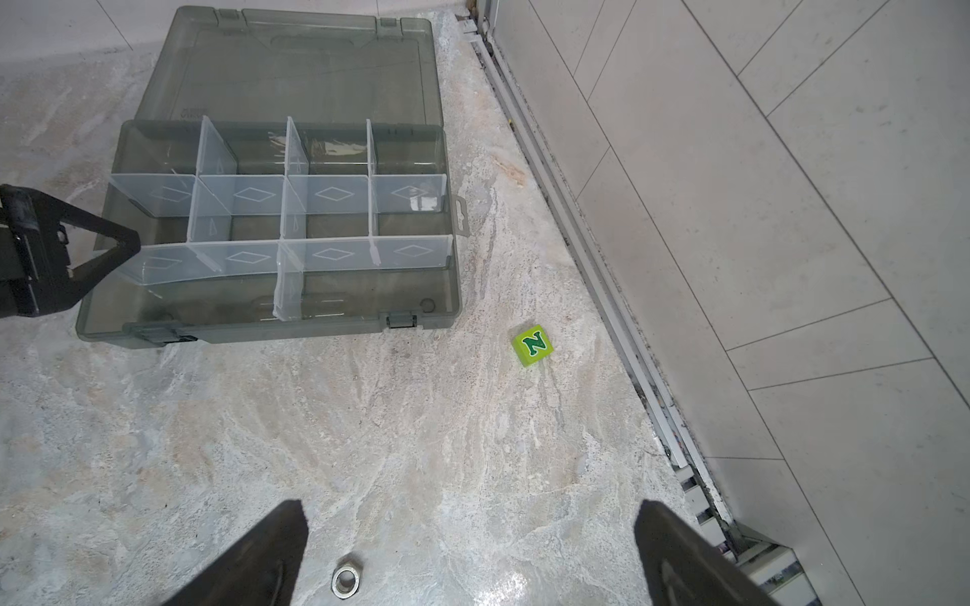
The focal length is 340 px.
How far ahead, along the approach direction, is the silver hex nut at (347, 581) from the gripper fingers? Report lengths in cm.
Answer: 9.8
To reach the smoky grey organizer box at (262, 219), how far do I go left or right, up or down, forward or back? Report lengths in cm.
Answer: 20.8 left; 2.2 up; 30.0 forward
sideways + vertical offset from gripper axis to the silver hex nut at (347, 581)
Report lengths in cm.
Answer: 9.5 left; 20.8 down
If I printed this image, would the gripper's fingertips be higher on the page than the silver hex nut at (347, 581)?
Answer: yes
